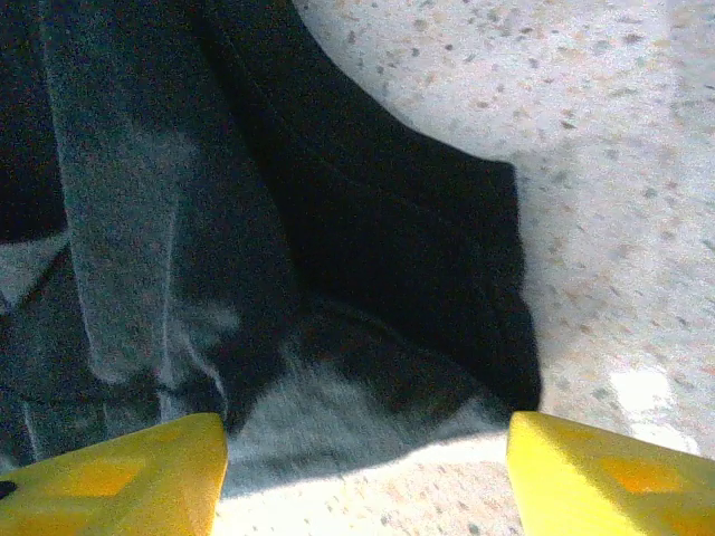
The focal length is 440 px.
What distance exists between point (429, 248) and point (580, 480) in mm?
70

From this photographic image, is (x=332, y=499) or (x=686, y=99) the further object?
(x=332, y=499)

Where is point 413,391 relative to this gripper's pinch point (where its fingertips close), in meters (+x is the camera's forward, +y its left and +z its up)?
(0.019, -0.013, 0.004)

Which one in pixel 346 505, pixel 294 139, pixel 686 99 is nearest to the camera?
pixel 686 99

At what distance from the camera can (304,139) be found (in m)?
0.125

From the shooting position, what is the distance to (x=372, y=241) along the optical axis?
0.125 m

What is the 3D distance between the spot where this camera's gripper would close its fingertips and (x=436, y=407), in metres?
0.027

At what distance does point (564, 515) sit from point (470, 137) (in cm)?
8.8

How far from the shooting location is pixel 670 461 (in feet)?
0.221

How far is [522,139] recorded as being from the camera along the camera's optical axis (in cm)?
11.2

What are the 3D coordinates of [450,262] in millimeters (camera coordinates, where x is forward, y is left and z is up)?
(120, -25, 3)

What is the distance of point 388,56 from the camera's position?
11.9 cm

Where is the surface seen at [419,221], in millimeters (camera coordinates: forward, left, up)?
(121, -17, 14)

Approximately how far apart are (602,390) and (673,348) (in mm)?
20

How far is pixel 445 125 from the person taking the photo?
0.384 ft

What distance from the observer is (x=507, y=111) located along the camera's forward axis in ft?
0.366

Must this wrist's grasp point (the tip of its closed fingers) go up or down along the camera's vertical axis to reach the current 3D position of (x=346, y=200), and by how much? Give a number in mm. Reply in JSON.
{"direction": "up", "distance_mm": 55}

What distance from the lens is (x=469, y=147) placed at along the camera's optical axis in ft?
0.381

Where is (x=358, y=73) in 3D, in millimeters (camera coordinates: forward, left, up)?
(122, 0, 56)

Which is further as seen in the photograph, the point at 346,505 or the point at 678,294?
the point at 346,505

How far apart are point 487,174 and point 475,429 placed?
69 mm

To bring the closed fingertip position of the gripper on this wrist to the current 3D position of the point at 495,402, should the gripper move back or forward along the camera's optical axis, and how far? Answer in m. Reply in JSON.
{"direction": "forward", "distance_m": 0.022}

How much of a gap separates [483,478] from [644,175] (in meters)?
0.095

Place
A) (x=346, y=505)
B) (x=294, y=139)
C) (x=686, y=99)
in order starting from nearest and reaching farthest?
(x=686, y=99) < (x=294, y=139) < (x=346, y=505)

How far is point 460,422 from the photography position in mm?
117

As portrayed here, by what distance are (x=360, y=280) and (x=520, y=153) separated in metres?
0.055
